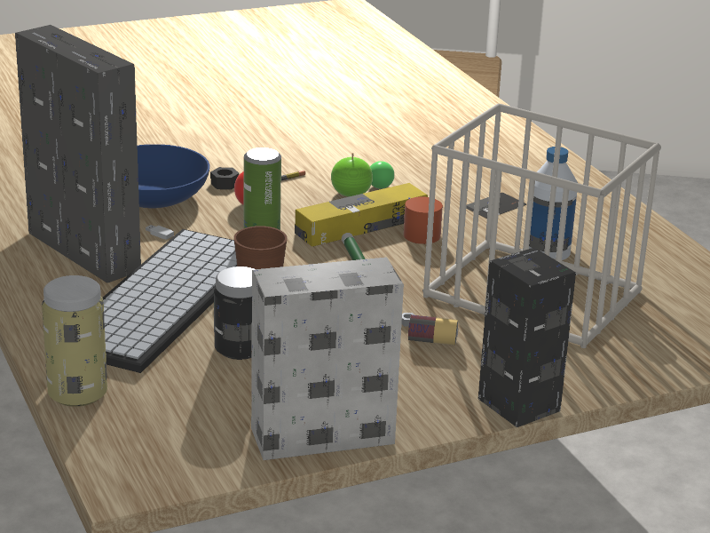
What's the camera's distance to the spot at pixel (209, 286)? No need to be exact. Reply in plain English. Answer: The scene depth at the spot at pixel (209, 286) is 2.1 m.
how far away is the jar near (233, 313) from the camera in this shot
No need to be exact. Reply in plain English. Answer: The jar near (233, 313) is at a depth of 1.9 m.
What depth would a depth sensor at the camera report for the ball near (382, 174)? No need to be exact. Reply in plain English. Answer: Along the camera's viewing axis, the ball near (382, 174) is 2.4 m out.
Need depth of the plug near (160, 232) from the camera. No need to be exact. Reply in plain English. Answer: The camera is separated from the plug near (160, 232) by 2.3 m.
